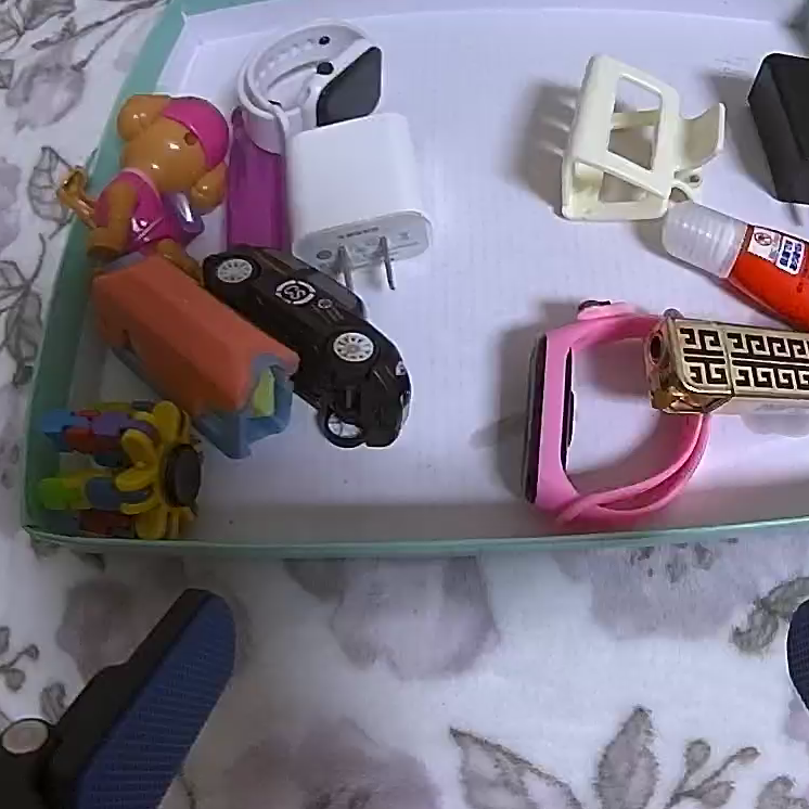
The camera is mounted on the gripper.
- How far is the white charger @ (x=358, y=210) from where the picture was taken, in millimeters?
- The depth is 182 mm.
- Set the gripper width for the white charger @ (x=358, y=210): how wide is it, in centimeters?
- Best guess: 4.0 cm.
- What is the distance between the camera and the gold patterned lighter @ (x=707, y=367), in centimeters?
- It's about 16.1 cm away.
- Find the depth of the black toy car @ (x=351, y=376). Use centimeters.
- Close to 16.0 cm.
